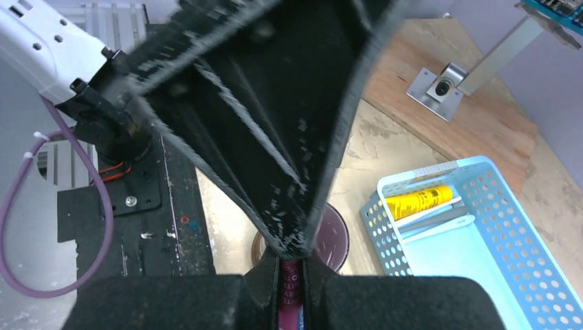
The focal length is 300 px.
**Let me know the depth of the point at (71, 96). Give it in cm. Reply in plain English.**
The point at (71, 96) is at a depth of 27.5 centimeters.

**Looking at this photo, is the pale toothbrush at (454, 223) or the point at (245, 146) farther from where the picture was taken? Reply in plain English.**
As for the pale toothbrush at (454, 223) and the point at (245, 146), the farther away is the pale toothbrush at (454, 223).

